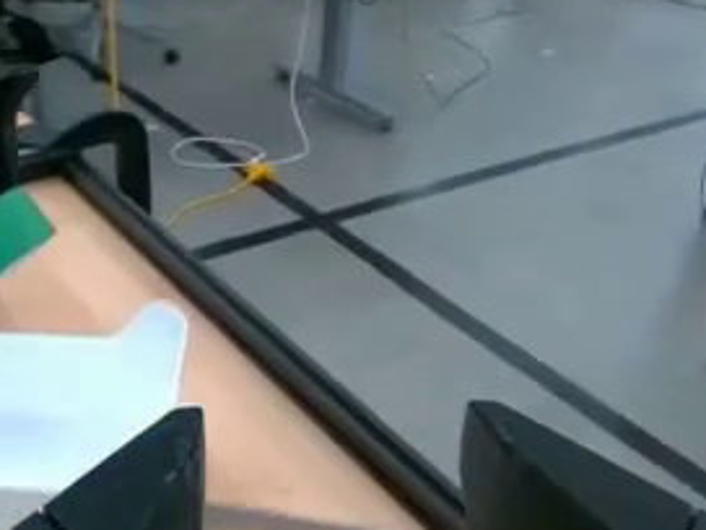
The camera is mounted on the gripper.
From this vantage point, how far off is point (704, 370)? 6.7 ft.
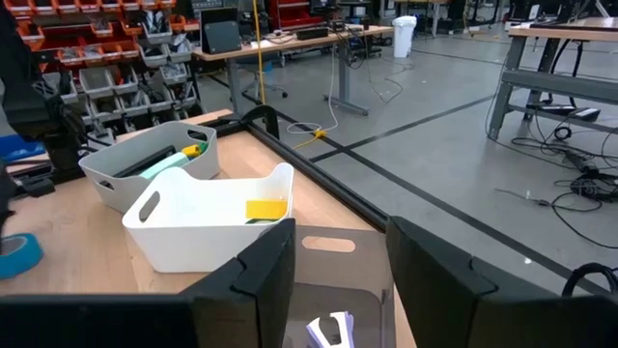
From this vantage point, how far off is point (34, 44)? 5.9 ft.
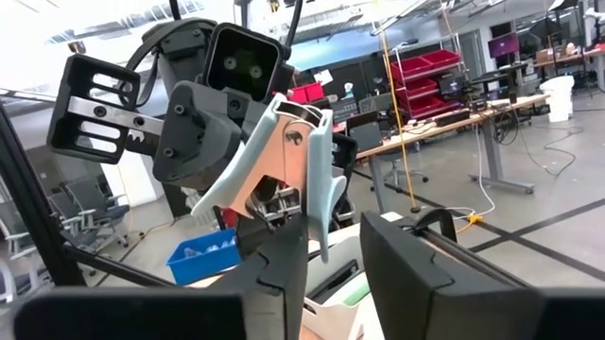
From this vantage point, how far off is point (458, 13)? 16.8 ft.
